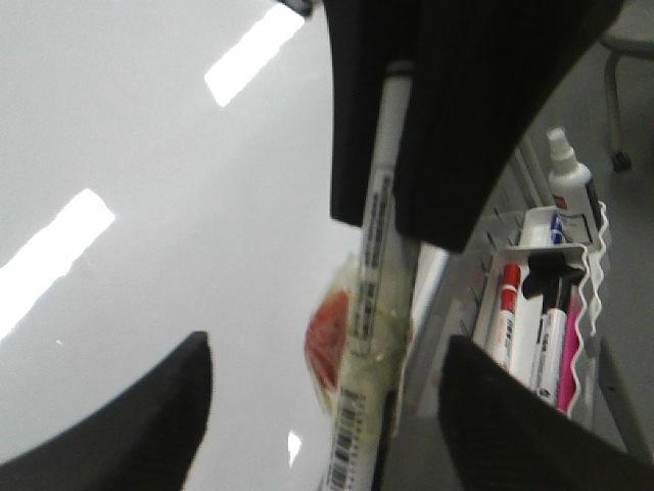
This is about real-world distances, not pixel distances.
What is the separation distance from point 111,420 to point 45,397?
0.561 ft

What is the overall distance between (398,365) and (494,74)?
7.1 cm

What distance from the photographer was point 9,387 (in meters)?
0.21

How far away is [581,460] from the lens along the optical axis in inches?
2.75

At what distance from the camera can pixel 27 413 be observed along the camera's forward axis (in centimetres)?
21.0

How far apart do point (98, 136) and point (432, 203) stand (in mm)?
256

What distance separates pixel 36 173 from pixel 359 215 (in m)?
0.23

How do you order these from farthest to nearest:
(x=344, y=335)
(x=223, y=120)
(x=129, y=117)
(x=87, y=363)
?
(x=223, y=120) > (x=129, y=117) > (x=87, y=363) > (x=344, y=335)

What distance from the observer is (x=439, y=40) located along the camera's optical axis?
10.9 cm

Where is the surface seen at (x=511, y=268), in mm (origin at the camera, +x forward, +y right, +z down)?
(497, 181, 43)

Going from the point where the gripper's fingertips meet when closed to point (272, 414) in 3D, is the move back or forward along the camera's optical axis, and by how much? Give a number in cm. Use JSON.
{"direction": "forward", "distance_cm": 12.0}

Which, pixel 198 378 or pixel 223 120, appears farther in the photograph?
pixel 223 120

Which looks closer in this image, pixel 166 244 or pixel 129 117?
pixel 166 244

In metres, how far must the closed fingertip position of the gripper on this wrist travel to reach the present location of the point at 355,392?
0.01

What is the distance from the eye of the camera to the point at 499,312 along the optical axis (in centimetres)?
46.1

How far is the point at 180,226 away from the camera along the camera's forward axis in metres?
0.28

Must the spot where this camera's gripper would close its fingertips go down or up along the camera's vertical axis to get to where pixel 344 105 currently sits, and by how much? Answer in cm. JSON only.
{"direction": "up", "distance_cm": 6.5}

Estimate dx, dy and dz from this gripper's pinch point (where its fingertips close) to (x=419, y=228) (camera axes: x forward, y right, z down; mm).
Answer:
(2, 22, -32)

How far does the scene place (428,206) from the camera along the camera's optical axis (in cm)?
11.7

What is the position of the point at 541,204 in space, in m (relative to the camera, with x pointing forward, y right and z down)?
(0.622, 0.262, -0.026)

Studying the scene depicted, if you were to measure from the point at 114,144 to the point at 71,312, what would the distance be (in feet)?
0.37

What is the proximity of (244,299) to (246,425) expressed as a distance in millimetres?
64

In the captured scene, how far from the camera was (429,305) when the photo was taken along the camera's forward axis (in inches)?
11.76

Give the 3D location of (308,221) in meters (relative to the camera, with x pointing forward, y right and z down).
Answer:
(0.314, -0.012, -0.002)

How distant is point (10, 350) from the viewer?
22.3 cm

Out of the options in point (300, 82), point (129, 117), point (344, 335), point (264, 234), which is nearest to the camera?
point (344, 335)

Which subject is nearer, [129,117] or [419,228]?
[419,228]
